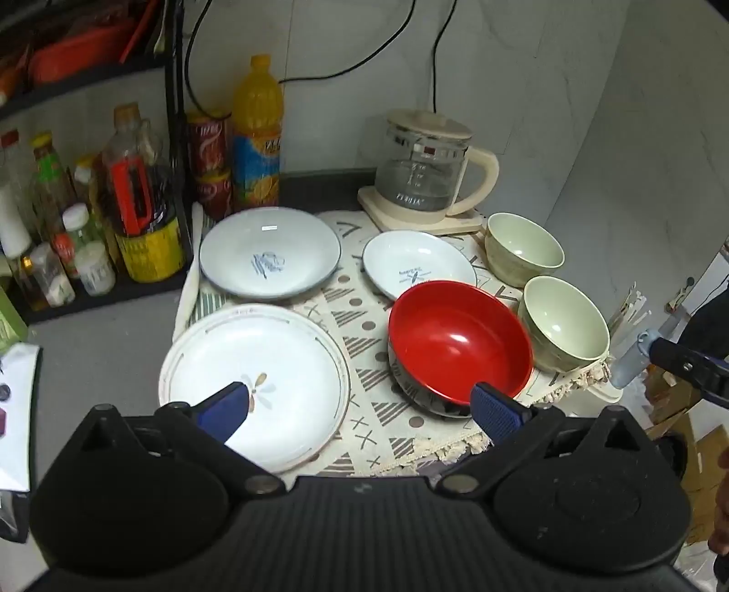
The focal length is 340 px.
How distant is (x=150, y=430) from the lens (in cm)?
7.8

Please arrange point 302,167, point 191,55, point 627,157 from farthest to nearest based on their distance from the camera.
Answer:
point 627,157, point 302,167, point 191,55

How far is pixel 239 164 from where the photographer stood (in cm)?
48.1

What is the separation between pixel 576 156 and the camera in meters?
0.92

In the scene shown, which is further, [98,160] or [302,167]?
[302,167]

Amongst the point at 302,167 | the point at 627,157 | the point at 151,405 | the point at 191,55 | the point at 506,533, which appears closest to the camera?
the point at 506,533

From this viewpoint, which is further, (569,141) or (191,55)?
(569,141)

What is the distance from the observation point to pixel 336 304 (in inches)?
18.19

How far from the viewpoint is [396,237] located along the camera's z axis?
0.55m

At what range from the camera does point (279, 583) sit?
3.5 centimetres

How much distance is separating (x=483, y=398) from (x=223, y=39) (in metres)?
0.58

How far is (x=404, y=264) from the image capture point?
53.4 centimetres

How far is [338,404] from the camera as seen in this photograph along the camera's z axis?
336 millimetres

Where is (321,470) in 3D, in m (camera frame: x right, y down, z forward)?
(-0.039, 0.164, 0.304)

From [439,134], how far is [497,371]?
358mm

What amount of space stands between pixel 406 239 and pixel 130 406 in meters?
0.47

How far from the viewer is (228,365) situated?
1.189 feet

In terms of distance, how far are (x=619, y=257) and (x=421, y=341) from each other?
0.93m

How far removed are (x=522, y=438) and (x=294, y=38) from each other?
1.970 feet

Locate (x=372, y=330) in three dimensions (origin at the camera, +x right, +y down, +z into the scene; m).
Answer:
(0.014, 0.034, 0.438)

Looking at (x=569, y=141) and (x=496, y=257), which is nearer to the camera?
(x=496, y=257)

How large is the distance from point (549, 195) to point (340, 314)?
0.98 metres

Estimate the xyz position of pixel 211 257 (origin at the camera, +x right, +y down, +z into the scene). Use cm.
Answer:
(-21.5, -6.8, 45.1)
